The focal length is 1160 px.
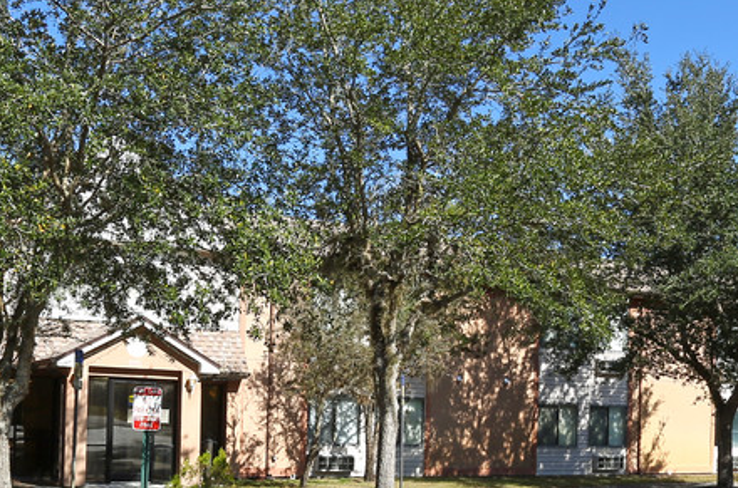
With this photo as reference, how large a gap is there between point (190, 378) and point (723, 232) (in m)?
13.5

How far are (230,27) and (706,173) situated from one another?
17.3 meters

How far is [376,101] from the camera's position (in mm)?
15829

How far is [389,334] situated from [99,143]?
5125 mm

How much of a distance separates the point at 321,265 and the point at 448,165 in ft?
7.42

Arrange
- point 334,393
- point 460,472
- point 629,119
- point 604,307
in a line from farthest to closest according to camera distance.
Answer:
point 460,472, point 334,393, point 629,119, point 604,307

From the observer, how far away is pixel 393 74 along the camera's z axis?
15613mm

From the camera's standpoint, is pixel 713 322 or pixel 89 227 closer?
pixel 89 227

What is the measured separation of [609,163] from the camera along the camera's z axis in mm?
15712

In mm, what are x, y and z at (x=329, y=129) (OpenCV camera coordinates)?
(-557, -1569, 16038)

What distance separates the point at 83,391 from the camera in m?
26.2

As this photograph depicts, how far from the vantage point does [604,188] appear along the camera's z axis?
1620cm

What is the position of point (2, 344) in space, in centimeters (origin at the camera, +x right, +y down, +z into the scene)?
(-587, 161, 1812)

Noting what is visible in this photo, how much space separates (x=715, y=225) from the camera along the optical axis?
29204 millimetres

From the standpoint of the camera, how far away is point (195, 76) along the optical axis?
14464mm

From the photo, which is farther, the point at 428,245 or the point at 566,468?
the point at 566,468

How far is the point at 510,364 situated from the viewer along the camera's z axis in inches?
1418

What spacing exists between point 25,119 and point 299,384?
1629 centimetres

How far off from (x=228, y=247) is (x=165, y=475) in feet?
49.3

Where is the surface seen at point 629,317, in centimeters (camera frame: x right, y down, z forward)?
(708, 203, 3212)

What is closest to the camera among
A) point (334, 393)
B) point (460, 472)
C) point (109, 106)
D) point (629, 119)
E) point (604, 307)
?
point (109, 106)

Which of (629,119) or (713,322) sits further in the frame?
(713,322)

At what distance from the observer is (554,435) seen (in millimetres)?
37323
